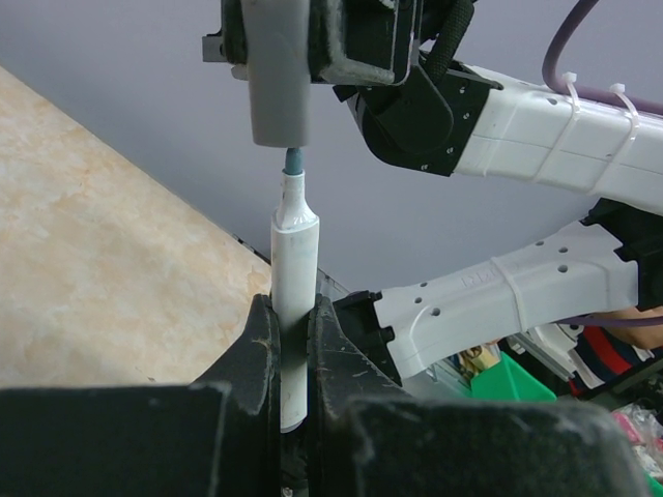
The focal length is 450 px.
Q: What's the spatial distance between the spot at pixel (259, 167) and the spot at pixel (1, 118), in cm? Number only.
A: 32.6
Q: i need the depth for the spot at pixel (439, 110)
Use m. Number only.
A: 0.242
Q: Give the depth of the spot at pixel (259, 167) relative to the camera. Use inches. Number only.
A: 26.1
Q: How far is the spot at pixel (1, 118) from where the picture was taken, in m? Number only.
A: 0.461
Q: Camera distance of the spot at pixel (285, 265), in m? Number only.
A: 0.113
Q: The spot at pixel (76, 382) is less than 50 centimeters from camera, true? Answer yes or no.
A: Yes.
